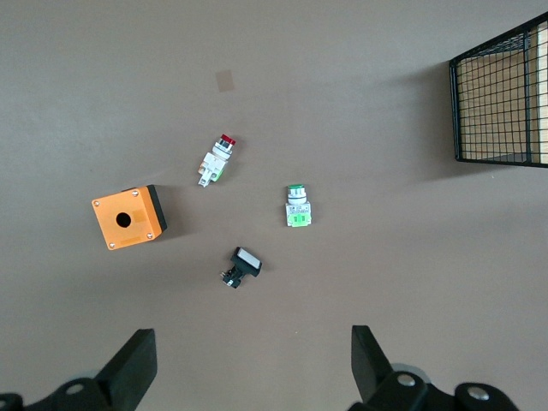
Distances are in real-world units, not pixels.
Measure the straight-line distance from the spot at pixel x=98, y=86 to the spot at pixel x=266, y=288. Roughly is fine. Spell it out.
Four hundred fifteen millimetres
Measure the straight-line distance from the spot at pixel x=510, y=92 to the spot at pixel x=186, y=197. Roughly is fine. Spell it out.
Four hundred seventy-three millimetres
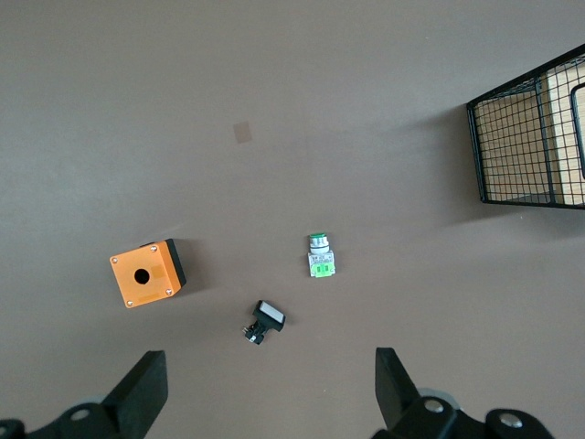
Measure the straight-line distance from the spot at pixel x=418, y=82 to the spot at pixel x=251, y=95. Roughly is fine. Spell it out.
Two hundred fifty-two millimetres
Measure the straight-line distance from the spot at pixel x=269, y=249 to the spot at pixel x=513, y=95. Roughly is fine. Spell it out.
Four hundred four millimetres
